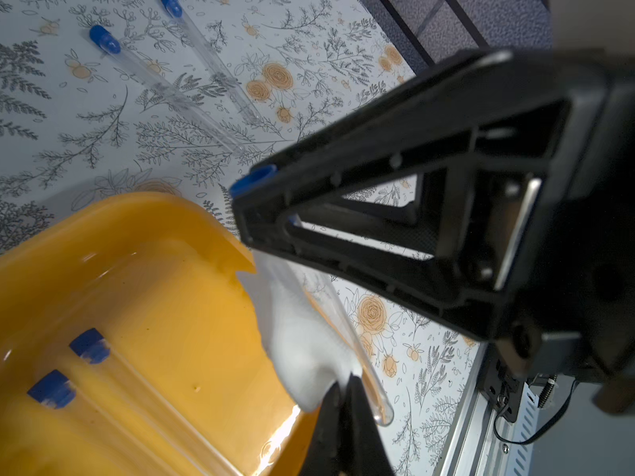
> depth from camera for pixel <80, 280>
around 20.3 cm
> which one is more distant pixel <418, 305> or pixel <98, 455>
pixel <98, 455>
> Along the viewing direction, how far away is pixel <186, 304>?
around 23.2 cm
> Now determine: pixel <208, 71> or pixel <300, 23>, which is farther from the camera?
pixel <300, 23>
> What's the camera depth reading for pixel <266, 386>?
around 23.6 cm
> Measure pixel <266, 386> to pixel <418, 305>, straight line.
around 20.2 cm
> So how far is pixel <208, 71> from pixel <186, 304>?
around 24.2 cm
